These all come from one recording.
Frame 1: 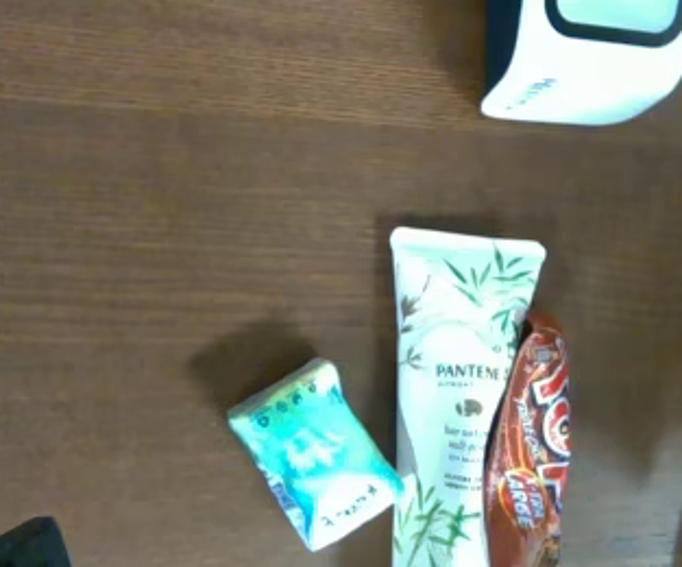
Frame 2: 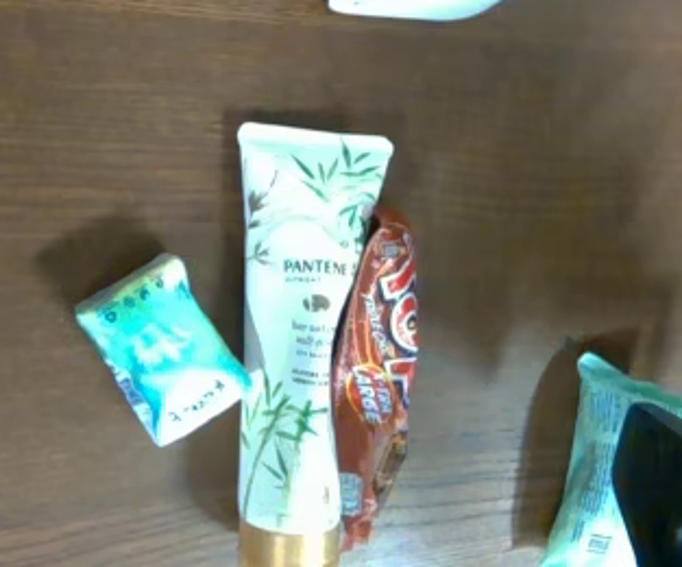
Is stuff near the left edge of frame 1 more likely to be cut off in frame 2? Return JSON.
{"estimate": "yes"}

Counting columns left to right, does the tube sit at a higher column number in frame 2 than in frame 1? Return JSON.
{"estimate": "no"}

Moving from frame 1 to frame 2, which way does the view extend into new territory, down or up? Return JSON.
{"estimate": "down"}

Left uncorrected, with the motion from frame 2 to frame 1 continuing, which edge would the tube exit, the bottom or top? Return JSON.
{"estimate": "bottom"}

